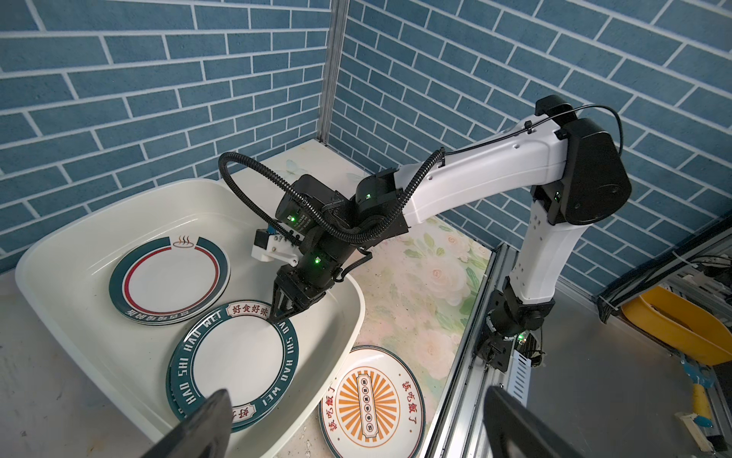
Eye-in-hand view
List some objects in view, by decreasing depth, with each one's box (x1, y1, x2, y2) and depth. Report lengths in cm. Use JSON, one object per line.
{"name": "teal rimmed plate", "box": [109, 235, 230, 325], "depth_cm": 45.9}
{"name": "orange patterned plate", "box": [319, 346, 425, 458], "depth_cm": 43.4}
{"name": "teal rimmed plate", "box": [169, 300, 299, 430], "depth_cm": 41.7}
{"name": "white plastic basin", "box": [16, 170, 365, 457], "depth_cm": 40.7}

